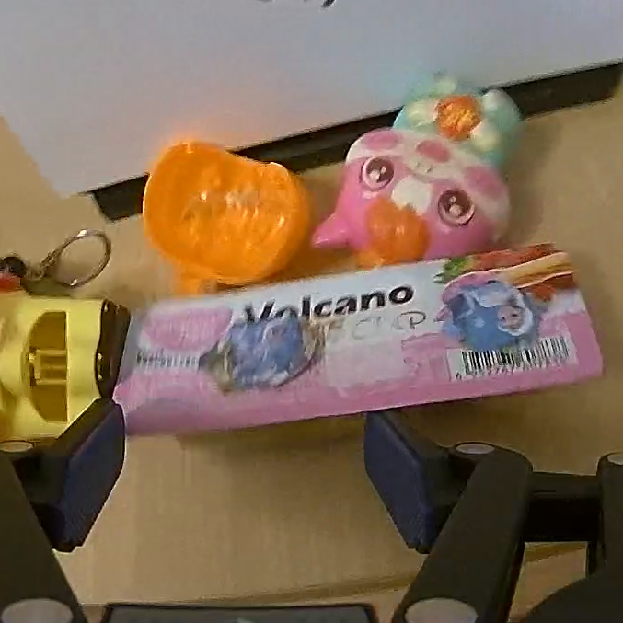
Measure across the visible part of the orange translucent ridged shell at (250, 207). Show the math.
Physical size ≈ 5.0 cm
Edges: (143, 223), (309, 199)
Size in the image = √((309 - 143)² + (223 - 199)²) = 168 px
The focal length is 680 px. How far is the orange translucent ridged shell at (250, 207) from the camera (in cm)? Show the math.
Distance from the camera = focal length × physical size / size in the image = 680 × 5.0 / 168 = 20.2 cm
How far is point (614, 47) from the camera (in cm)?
19.2
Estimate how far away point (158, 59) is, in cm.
21.1
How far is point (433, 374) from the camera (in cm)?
14.4
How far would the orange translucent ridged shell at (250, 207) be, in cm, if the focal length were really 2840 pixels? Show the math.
Distance from the camera = focal length × physical size / size in the image = 2840 × 5.0 / 168 = 84.5 cm
